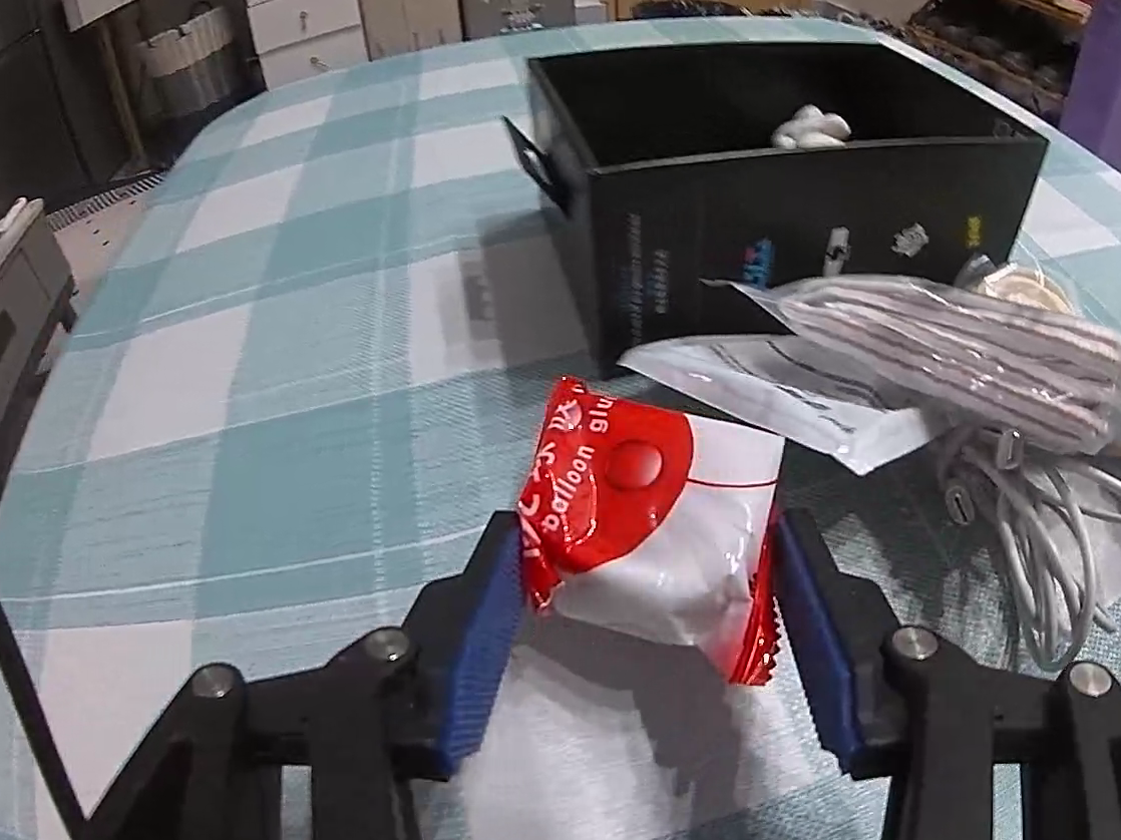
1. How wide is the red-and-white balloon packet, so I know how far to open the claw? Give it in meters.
0.049 meters
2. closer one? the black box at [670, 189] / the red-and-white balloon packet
The red-and-white balloon packet
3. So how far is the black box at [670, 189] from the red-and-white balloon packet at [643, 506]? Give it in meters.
0.085 meters
